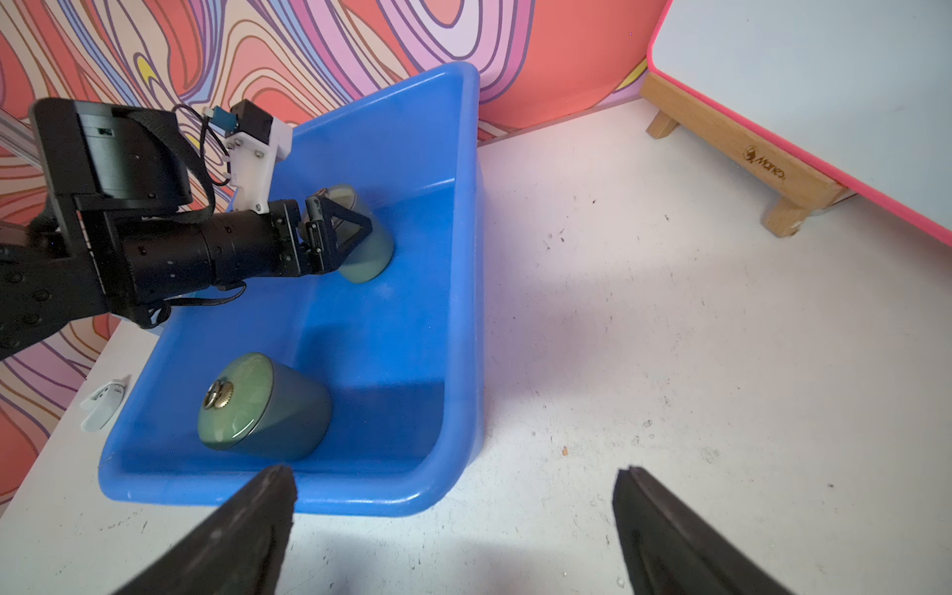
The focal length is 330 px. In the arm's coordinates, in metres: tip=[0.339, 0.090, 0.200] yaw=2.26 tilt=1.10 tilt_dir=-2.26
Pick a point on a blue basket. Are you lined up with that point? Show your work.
Blue basket: pixel (385, 339)
Going straight down, the gripper lands at: (549, 522)
Offset right in the image: about -0.159 m
Offset up in the image: about 0.162 m
Image right, in the arm's axes = (cos(yaw), sin(yaw)) = (cos(2.26), sin(2.26)) = (-0.636, 0.772)
Image up, in the arm's axes = (-sin(yaw), cos(yaw)) = (-0.772, -0.636)
Move = offset right * image right + offset up * image up = -0.159 * (-0.636, 0.772) + 0.162 * (-0.772, -0.636) = (-0.024, -0.226) m
New position = tip + move = (0.339, 0.090) + (-0.024, -0.226) = (0.315, -0.136) m
Length of the move = sqrt((-0.024)^2 + (-0.226)^2) = 0.227 m
Lined up (within 0.02 m)? 0.227 >= 0.02, so no
